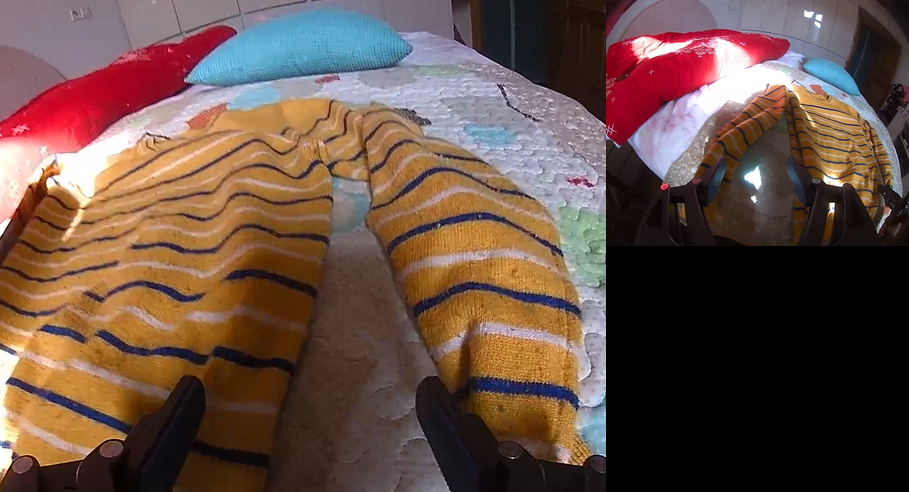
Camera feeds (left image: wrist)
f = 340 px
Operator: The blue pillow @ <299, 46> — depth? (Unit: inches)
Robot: 22.1 in
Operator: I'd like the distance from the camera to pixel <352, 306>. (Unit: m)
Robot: 0.165 m
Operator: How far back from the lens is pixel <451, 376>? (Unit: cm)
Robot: 11.9 cm
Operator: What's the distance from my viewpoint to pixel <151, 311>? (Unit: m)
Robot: 0.170 m
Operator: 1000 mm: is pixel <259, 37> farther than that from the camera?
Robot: no
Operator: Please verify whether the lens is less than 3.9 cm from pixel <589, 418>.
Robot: no
